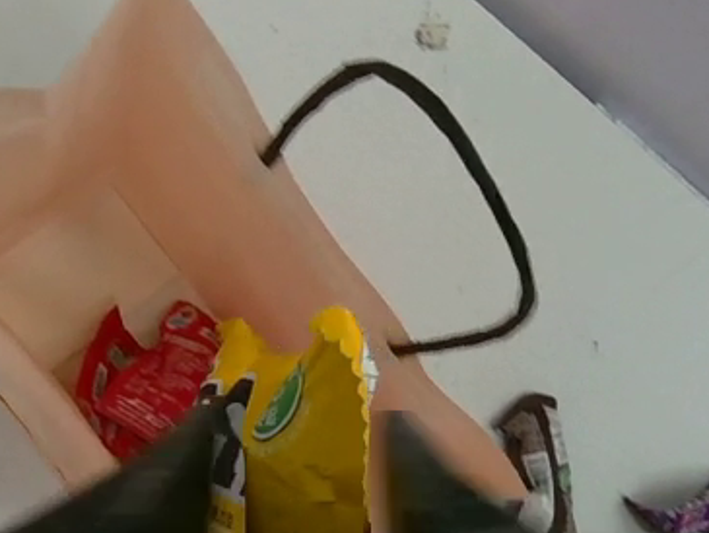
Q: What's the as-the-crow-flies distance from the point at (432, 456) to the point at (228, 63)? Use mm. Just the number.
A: 160
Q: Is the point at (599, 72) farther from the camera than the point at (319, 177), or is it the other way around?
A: point at (599, 72)
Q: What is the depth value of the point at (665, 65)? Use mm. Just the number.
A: 587
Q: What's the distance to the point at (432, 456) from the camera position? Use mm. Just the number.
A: 117
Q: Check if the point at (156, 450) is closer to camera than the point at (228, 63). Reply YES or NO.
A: YES
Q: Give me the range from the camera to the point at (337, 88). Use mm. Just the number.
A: 556
